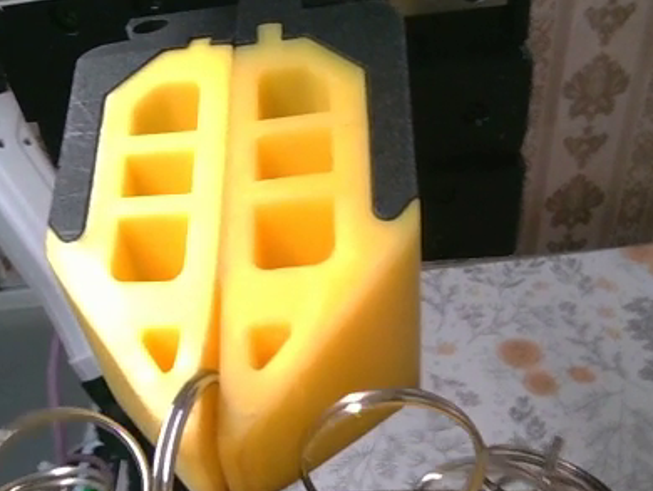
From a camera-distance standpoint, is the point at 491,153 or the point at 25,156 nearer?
the point at 491,153

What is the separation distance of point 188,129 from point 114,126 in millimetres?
12

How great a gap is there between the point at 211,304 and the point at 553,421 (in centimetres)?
52.9

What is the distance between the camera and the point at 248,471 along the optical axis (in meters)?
0.074

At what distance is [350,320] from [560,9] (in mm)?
676

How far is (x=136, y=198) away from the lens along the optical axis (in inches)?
3.52

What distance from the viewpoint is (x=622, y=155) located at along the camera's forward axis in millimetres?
768

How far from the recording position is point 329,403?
8.1 centimetres

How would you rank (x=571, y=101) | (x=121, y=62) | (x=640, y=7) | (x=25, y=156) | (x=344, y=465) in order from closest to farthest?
(x=121, y=62) < (x=25, y=156) < (x=344, y=465) < (x=640, y=7) < (x=571, y=101)

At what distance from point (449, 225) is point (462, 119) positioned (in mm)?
24

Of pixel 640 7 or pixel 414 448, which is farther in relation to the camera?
pixel 640 7

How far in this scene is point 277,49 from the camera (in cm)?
10.2

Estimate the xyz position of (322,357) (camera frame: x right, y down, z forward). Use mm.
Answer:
(-1, 13, 76)

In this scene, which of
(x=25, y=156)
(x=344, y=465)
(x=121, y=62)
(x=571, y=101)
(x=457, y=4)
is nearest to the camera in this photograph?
(x=121, y=62)

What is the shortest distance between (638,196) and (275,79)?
79.5cm

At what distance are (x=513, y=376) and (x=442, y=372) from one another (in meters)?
0.061

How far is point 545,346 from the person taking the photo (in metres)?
0.622

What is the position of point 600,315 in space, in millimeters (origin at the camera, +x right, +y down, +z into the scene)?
(265, 70, 654)

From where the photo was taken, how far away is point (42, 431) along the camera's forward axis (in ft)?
1.853

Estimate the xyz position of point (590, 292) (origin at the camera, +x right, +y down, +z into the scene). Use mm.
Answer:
(267, 49, 685)

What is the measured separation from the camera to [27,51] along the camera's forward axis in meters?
0.123

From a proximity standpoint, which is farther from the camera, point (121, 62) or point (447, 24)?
point (447, 24)

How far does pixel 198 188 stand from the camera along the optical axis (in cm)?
8.9
